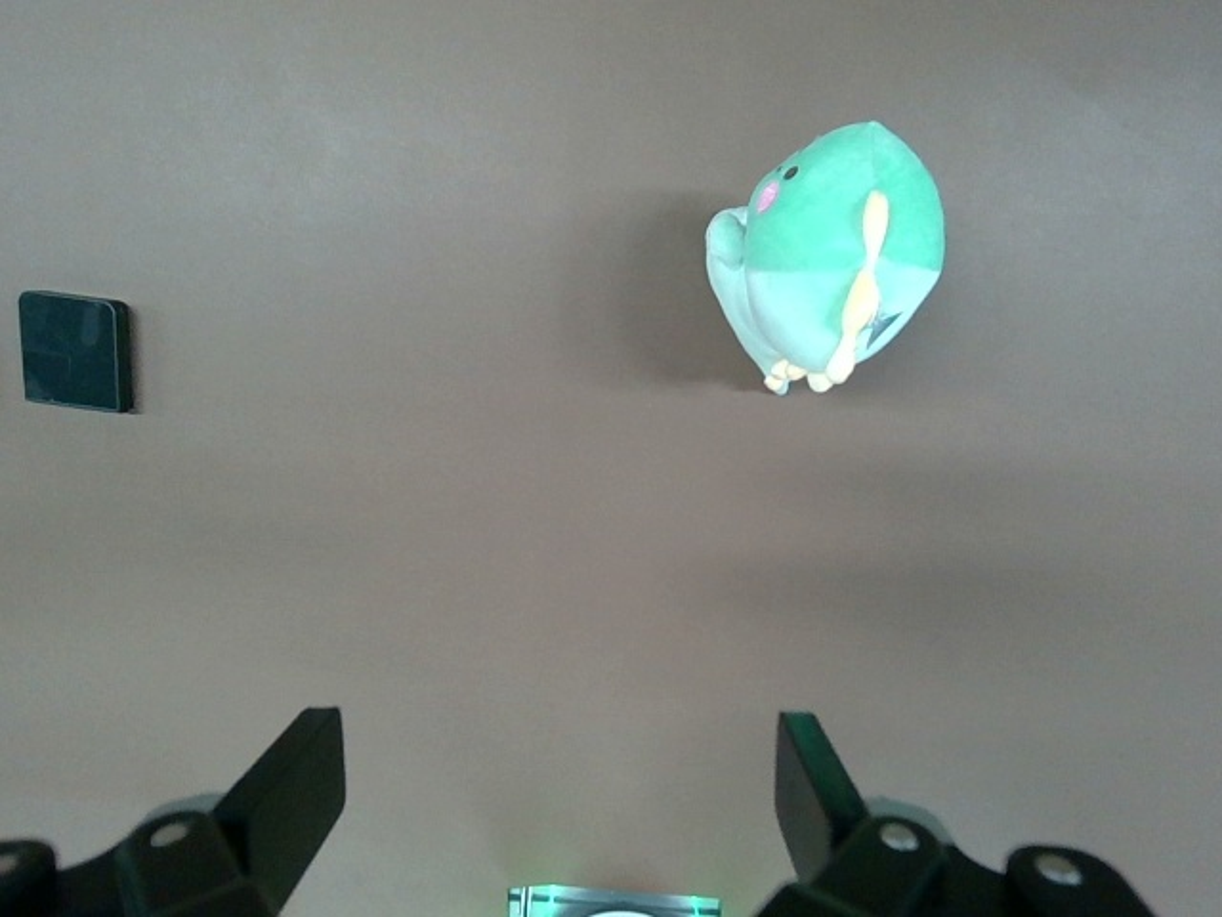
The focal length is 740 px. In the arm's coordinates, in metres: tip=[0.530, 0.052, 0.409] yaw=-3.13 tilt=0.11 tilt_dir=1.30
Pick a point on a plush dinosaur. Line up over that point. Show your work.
Plush dinosaur: pixel (831, 253)
Going straight down, the gripper lands at: (611, 422)
Gap right in the picture ~ 0.114 m
Gap up in the picture ~ 0.114 m
Picture right, in the arm's axes = (cos(yaw), sin(yaw)) = (cos(-3.13), sin(-3.13)) = (-1.000, -0.012)
Picture up, in the arm's axes = (-sin(yaw), cos(yaw)) = (0.012, -1.000)
Move = gap right * picture right + gap up * picture up = 0.114 * (-1.000, -0.012) + 0.114 * (0.012, -1.000) = (-0.113, -0.115) m
Target = tip + move = (0.530, 0.052) + (-0.113, -0.115) = (0.417, -0.063) m
Length of the move = sqrt((-0.113)**2 + (-0.115)**2) = 0.161 m
Lined up to begin with (within 0.02 m)? 0.161 >= 0.02, so no
